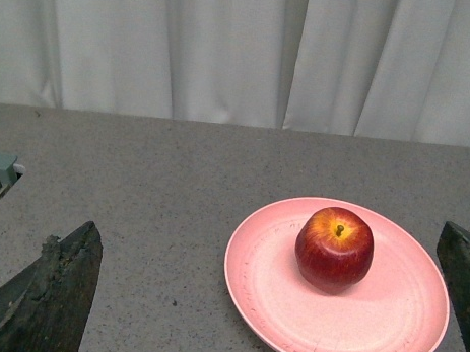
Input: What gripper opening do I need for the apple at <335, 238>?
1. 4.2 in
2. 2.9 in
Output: 2
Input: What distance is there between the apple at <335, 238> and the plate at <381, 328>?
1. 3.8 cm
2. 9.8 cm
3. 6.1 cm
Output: 2
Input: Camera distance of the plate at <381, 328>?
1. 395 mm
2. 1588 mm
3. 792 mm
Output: 1
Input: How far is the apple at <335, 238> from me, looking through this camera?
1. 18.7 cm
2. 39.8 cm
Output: 2
